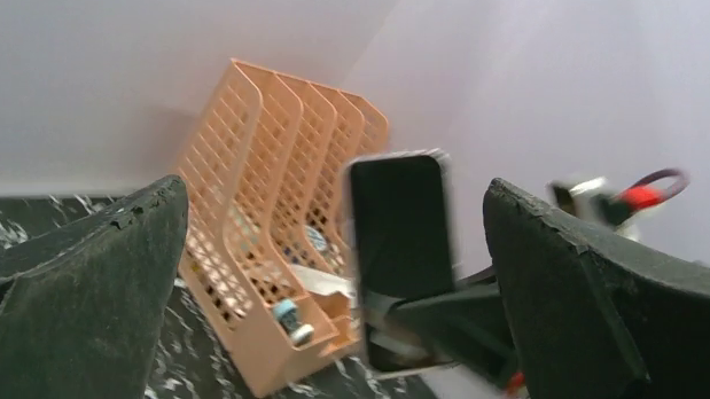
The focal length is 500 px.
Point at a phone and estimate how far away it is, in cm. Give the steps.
Position in the image: (396, 200)
Edge pixels: (357, 267), (452, 261)
Apparent size = √((452 - 357)² + (267 - 261)²) = 95 px
Actual size ≈ 6.6 cm
Depth = focal length × actual size / apparent size = 500 × 6.6 / 95 = 34.7 cm
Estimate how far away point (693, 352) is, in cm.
6.1
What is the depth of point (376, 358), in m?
0.334
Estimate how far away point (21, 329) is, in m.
0.071
